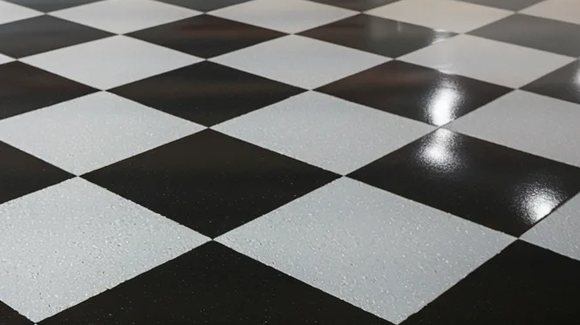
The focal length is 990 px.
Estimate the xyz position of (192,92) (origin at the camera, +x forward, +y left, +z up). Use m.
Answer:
(2.59, 0.26, 0.18)

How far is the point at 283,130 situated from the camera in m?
2.34

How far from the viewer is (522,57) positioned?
9.58 feet

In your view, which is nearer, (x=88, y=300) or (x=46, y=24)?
(x=88, y=300)

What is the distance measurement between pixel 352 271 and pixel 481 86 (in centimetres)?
111

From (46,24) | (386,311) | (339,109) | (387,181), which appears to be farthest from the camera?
(46,24)

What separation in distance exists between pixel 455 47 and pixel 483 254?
4.42ft

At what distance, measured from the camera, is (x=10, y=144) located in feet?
7.31

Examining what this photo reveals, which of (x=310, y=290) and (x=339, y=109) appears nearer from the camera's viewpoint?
(x=310, y=290)

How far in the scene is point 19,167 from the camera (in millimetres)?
2101

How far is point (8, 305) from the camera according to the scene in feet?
5.16

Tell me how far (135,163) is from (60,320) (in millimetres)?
643

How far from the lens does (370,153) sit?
7.24 ft

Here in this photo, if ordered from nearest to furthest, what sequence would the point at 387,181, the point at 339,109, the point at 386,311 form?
the point at 386,311
the point at 387,181
the point at 339,109

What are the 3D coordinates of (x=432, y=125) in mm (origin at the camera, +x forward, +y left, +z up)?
(2395, -338, 91)

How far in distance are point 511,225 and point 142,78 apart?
1.20 meters

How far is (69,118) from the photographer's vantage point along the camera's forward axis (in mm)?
2391

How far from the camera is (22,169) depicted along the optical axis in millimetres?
2092

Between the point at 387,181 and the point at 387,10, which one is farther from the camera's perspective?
the point at 387,10

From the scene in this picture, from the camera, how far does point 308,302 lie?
161 centimetres

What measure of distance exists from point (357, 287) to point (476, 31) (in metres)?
1.73

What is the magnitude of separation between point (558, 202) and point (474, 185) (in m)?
0.17

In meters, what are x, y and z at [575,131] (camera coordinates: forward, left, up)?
(2.37, -0.66, 0.07)
